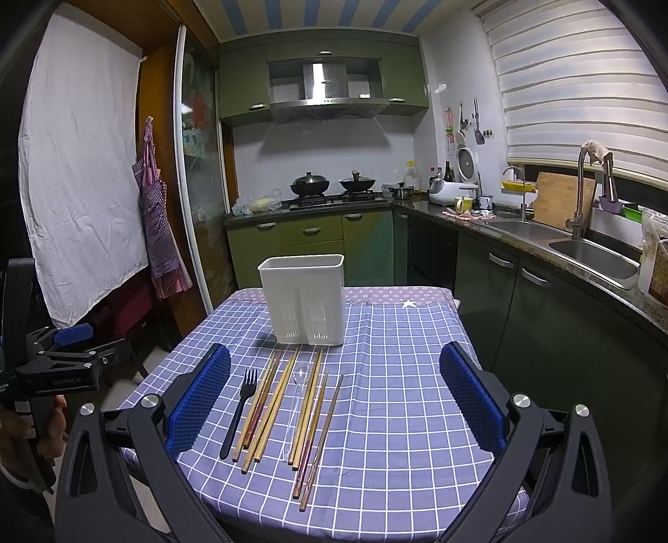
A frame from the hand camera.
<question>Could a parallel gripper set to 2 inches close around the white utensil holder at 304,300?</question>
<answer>No</answer>
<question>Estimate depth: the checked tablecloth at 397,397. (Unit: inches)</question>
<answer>13</answer>
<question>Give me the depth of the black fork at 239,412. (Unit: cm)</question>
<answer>32</answer>
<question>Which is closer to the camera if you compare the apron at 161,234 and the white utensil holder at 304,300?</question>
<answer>white utensil holder</answer>
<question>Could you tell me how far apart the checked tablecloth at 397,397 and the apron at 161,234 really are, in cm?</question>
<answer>136</answer>
